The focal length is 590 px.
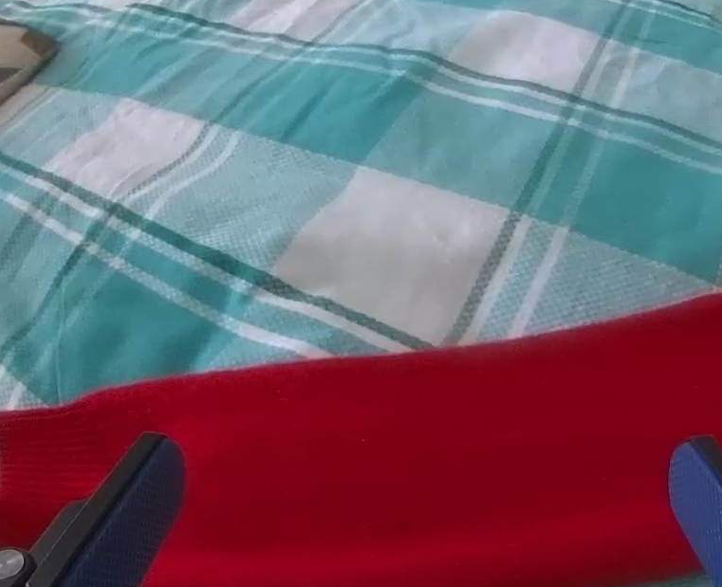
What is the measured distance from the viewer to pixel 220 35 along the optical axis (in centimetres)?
36.5

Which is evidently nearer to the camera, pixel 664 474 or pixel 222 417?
pixel 664 474

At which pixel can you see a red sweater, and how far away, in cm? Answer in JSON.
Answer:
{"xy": [527, 449], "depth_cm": 18.3}

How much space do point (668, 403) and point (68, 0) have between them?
1.845 ft

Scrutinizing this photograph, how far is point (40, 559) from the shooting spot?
0.071m

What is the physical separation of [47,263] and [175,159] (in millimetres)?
85

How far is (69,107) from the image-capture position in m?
0.338

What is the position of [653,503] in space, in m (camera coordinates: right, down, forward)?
(0.093, 0.069, 0.164)

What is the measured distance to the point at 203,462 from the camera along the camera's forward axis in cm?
19.3

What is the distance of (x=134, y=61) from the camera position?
36.1 cm

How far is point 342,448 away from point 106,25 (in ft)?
1.287

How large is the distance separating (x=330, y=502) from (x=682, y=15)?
0.398 m

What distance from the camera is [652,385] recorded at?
191 mm

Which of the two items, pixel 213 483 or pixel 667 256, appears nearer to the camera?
pixel 213 483

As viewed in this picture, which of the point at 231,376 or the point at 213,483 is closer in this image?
the point at 213,483

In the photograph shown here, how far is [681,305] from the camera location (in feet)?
0.686

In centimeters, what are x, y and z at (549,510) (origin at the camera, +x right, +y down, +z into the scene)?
(5.8, 6.9, 16.9)

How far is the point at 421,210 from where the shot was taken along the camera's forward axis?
0.253 metres
